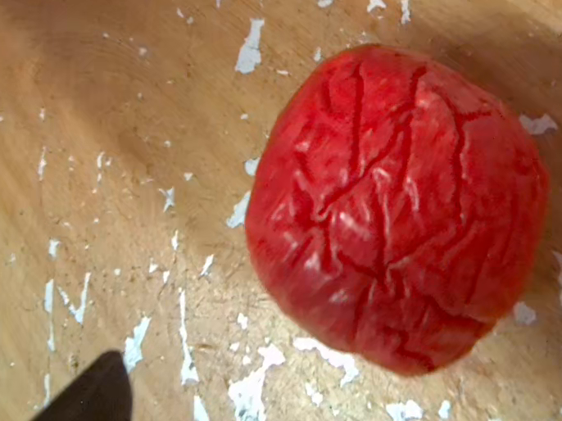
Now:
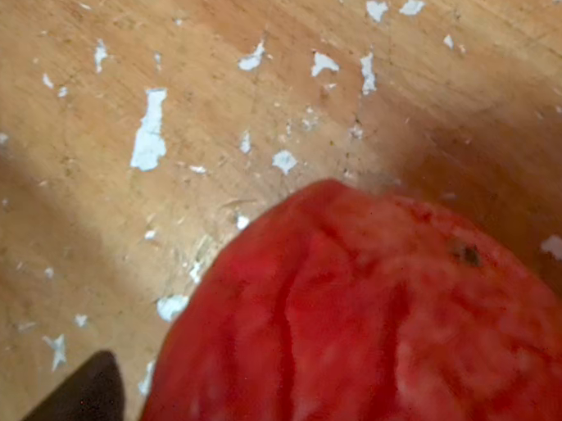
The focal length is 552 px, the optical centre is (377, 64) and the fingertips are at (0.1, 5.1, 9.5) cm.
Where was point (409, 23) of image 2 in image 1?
out of view
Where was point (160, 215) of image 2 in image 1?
[253, 103]
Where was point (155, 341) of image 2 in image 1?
[241, 190]
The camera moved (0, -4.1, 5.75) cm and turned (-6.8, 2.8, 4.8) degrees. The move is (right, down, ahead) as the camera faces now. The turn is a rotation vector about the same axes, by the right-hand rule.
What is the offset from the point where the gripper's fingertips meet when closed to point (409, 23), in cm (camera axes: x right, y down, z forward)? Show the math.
In image 1: out of view, so can't triangulate
Depth: about 12.3 cm
Right of the camera = (x - centre x) * depth / focal length = (409 - 377) * 12.3 / 552 = 0.7 cm
Down from the camera = (y - centre y) * depth / focal length = (23 - 64) * 12.3 / 552 = -0.9 cm
Offset = (right, down, depth) - fingertips = (0.7, -0.9, 12.3) - (0.1, 5.1, 9.5) = (0.6, -6.0, 2.8) cm
Between the fingers? no
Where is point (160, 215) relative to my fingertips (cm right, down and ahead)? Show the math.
In image 1: (253, 103)
Lens distortion: small
Corrected for the turn = (253, 103) rotated by (6.8, -2.8, -4.8) degrees = (226, 49)
Shift in y = 49 - 215 = -166 px
Pixels from centre = 49 - 64 = -15 px
Depth = (focal length * move down - pixels from centre * move ahead) / shift = (552 * (-4.1) - (-15) * 5.75) / (-166) = (-2263.2 - (-86.25)) / (-166) = -2176.95 / (-166) = 13.1 cm
Right of the camera: about -5.2 cm
Down from the camera: about 3.3 cm
Offset = (right, down, depth) - fingertips = (-5.2, 3.3, 13.1) - (0.1, 5.1, 9.5) = (-5.3, -1.8, 3.6) cm
Between the fingers? no
